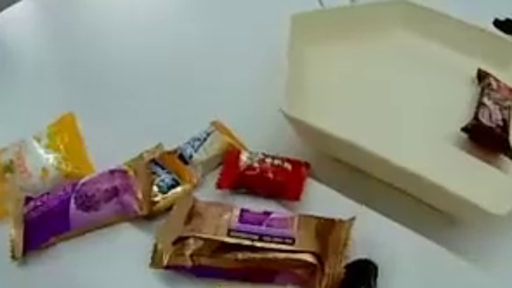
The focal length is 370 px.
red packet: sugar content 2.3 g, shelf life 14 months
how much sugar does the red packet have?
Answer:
the red packet has 2.3 g of sugar.
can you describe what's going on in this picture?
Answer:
a bunch of small wrapped snacks in gold, purple, red and yellow-orange packaging are lying on a pale, smooth surface. next to them is an angular cream container with a dark brownish packet at its right side. a few black bits poke in at the edges of the view.
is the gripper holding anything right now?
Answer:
doesn't look like it
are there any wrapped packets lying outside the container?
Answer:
yes, several
Tell me the distance from the viewpoint to the cream container at (x=393, y=106).
Answer:
0.219 meters.
